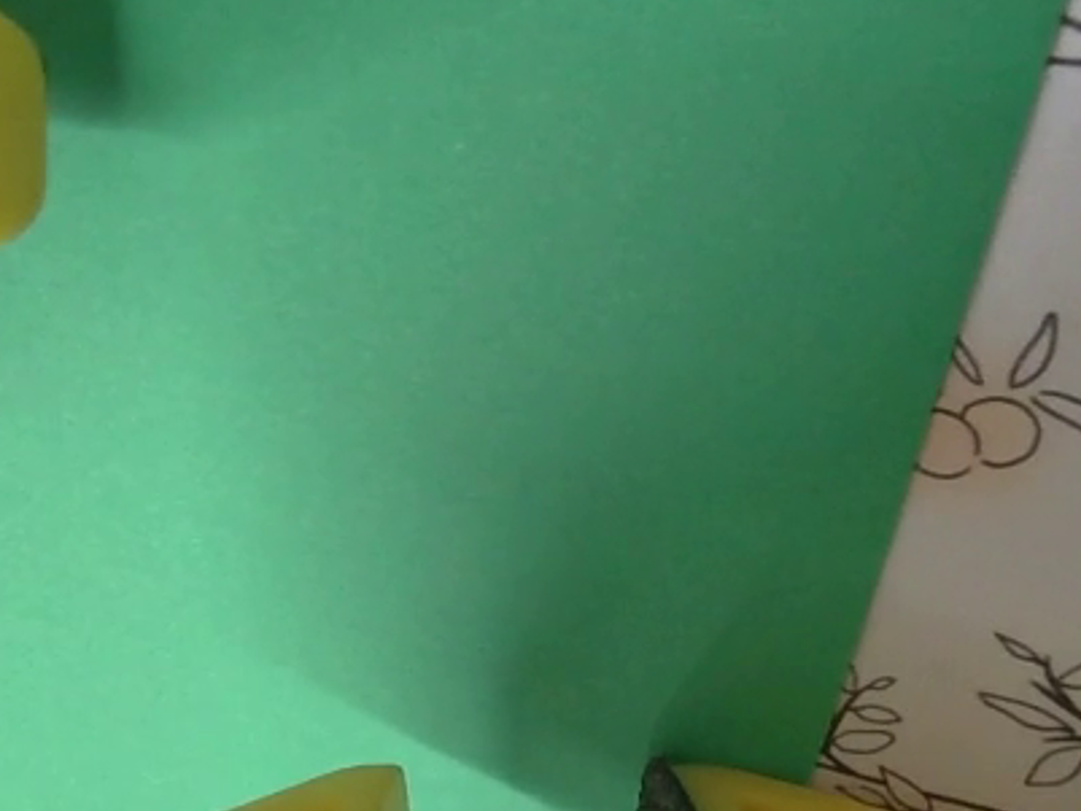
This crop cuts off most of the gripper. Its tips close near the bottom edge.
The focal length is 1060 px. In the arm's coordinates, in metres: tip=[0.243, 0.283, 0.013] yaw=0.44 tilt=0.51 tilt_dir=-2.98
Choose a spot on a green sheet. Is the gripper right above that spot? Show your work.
Green sheet: at (440, 392)
Spot straight below the gripper: (559, 783)
Error right in the picture ≈ -0.011 m
Error up in the picture ≈ 0.036 m
Picture right, in the arm's axes = (cos(yaw), sin(yaw)) = (cos(0.44), sin(0.44)) = (0.905, 0.426)
Picture up, in the arm's axes = (-sin(yaw), cos(yaw)) = (-0.426, 0.905)
Move = error right · picture right + error up · picture up = -0.011 · (0.905, 0.426) + 0.036 · (-0.426, 0.905) = (-0.025, 0.028) m
New position = tip + move = (0.243, 0.283) + (-0.025, 0.028) = (0.218, 0.311) m
Distance to move = √((-0.025)² + 0.028²) = 0.038 m
Lined up (within 0.02 m)? 0.038 ≥ 0.02, so no
